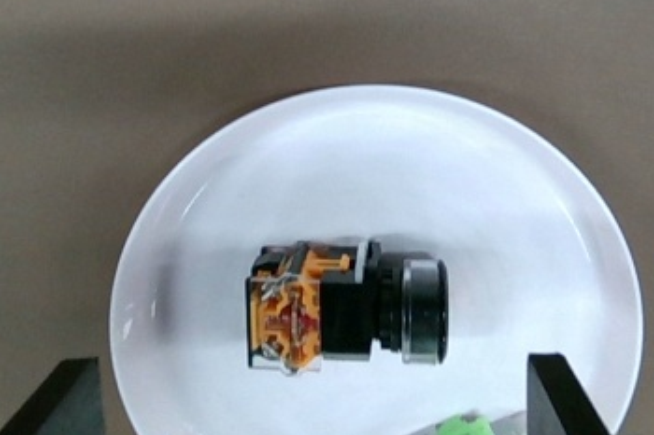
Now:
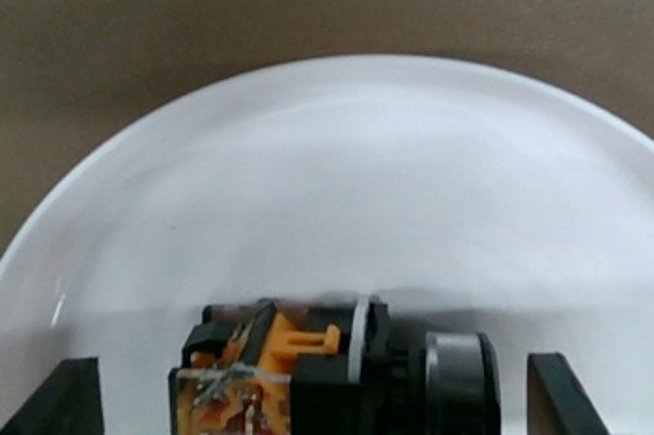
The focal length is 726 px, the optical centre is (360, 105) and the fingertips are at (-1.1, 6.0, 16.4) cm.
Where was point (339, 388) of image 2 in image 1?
[349, 286]
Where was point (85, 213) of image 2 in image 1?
[186, 187]
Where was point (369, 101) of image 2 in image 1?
[366, 113]
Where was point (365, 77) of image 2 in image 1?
[363, 98]
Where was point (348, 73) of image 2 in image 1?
[353, 96]
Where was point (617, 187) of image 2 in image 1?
[524, 166]
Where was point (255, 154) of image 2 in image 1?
[294, 147]
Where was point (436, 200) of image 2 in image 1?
[409, 175]
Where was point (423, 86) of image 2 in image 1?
[400, 103]
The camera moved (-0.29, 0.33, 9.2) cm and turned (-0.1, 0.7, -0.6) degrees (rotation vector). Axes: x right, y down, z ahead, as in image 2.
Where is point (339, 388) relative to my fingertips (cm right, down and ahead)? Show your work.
In image 1: (349, 286)
Lens distortion: small
Without the rotation = (349, 286) rotated by (0.1, -0.7, 0.6) degrees = (338, 285)
Parallax in y = 285 - 388 = -103 px
Pixels from centre = 285 - 105 = 180 px
Depth = (focal length * move down - pixels from centre * move ahead) / parallax = (726 * 0.33 - 180 * 9.2) / (-103) = (239.58 - 1656) / (-103) = -1416.42 / (-103) = 13.8 cm
Right of the camera = (x - centre x) * depth / focal length = (339 - 360) * 13.8 / 726 = -0.4 cm
Down from the camera = (y - centre y) * depth / focal length = (388 - 105) * 13.8 / 726 = 5.4 cm
From the fingertips = (right, down, depth) - fingertips = (-0.4, 5.4, 13.8) - (-1.1, 6.0, 16.4) = (0.7, -0.6, -2.6) cm
Between the fingers? maybe
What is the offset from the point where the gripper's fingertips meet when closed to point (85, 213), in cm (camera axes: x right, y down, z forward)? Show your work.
In image 1: (186, 187)
Lens distortion: small
Without the rotation = (186, 187) rotated by (0.1, -0.7, 0.6) degrees = (176, 184)
Parallax in x = 176 - 85 = 91 px
Pixels from centre = 176 - 360 = -184 px
Depth = (focal length * move right - pixels from centre * move ahead) / parallax = (726 * (-0.29) - (-184) * 9.2) / 91 = (-210.54 - (-1692.8)) / 91 = 1482.26 / 91 = 16.3 cm
Right of the camera = (x - centre x) * depth / focal length = (85 - 360) * 16.3 / 726 = -6.2 cm
Down from the camera = (y - centre y) * depth / focal length = (213 - 105) * 16.3 / 726 = 2.4 cm
From the fingertips = (right, down, depth) - fingertips = (-6.2, 2.4, 16.3) - (-1.1, 6.0, 16.4) = (-5.1, -3.6, -0.1) cm
Between the fingers? no
